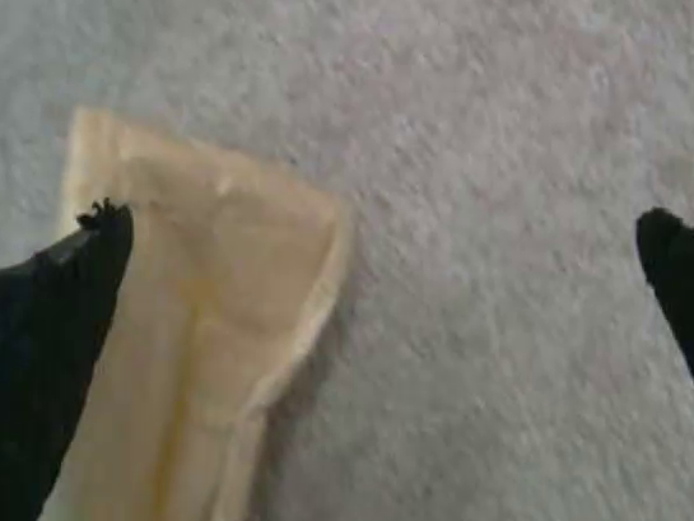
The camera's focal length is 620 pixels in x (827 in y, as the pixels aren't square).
Find the distance between point (390,270) and the camera. Use mm.

201

Is point (361,177) out past 92 mm from the camera?

Yes.

Between point (513,29) and point (498,106), how far is it (mm)?

29

How far into the scene is point (498,106), counting from the camera (mm)?

225

Estimate depth: point (513,29). Use mm.

238

